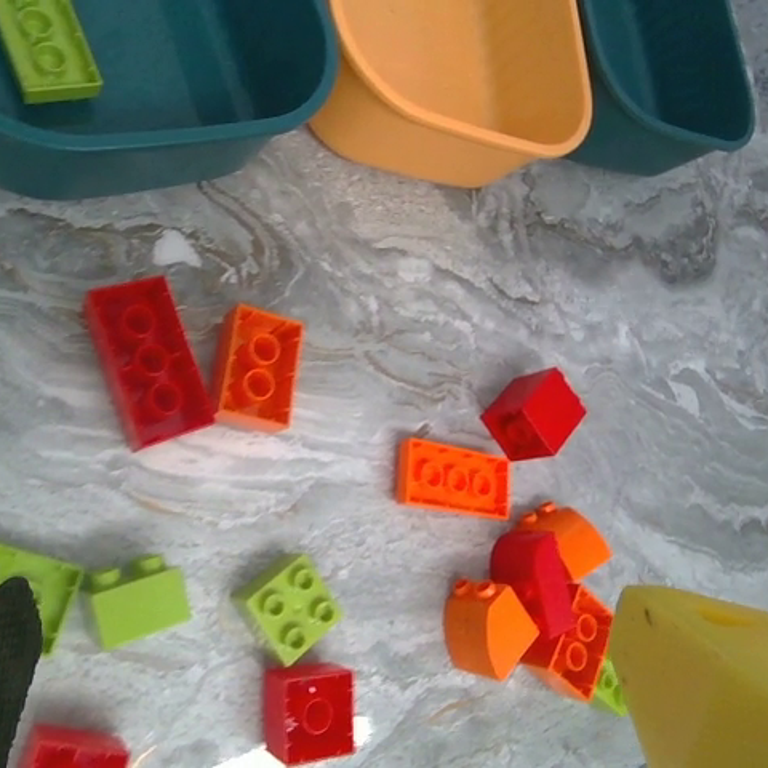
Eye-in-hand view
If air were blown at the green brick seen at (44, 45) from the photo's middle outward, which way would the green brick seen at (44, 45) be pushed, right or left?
left
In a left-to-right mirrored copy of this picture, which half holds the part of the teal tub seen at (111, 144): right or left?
right
